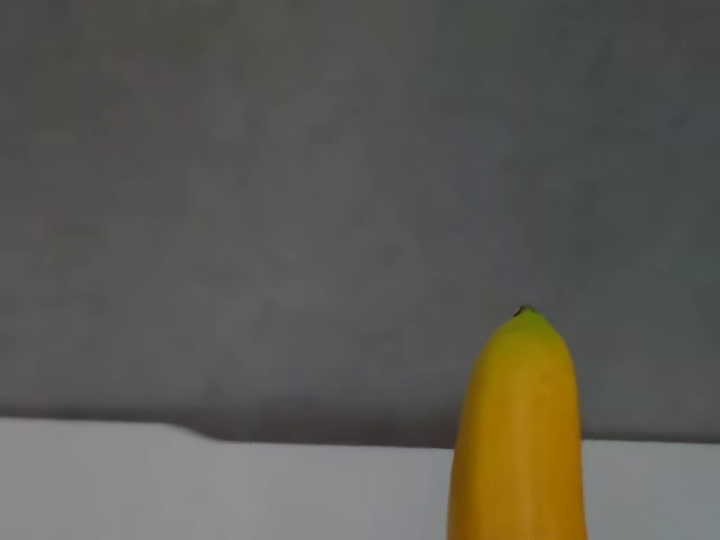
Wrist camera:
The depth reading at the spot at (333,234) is 53.0 cm.
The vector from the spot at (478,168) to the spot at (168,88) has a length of 23.1 cm.
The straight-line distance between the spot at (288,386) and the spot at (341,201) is 17.3 cm.
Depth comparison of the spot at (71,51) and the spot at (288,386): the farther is the spot at (288,386).
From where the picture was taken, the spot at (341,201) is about 51.9 cm away.
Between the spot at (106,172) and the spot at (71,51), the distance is 8.2 cm.
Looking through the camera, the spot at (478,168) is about 52.1 cm away.
